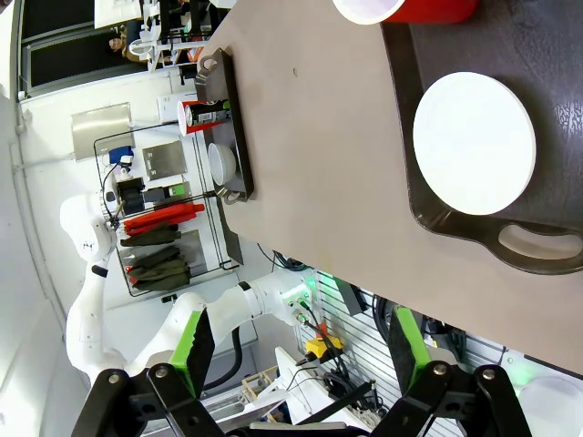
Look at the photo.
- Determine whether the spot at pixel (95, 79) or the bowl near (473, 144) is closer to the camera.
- The bowl near (473, 144)
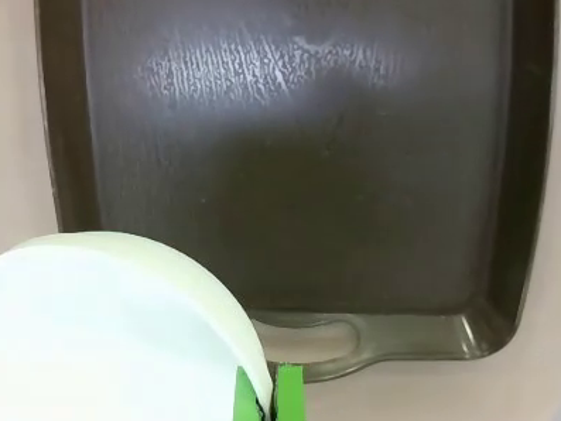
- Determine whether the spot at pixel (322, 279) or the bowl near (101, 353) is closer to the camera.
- The bowl near (101, 353)
